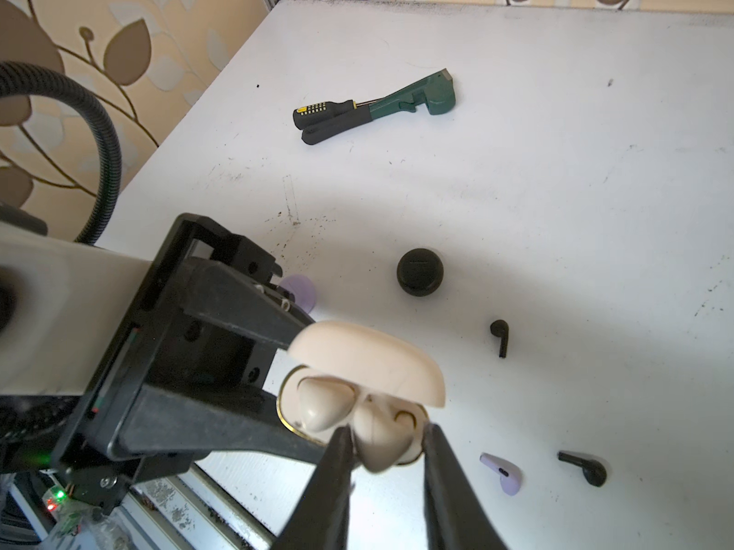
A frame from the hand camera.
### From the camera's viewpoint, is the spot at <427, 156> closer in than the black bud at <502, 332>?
no

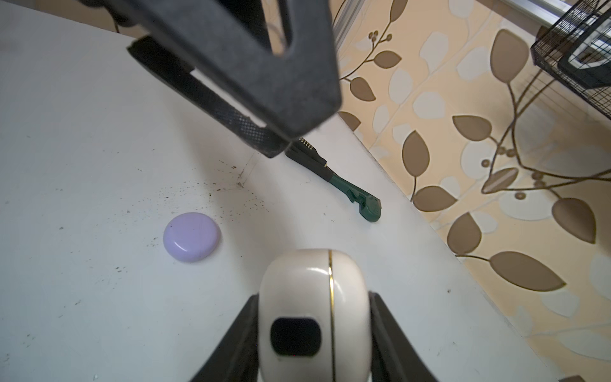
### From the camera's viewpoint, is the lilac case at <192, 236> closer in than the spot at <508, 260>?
yes

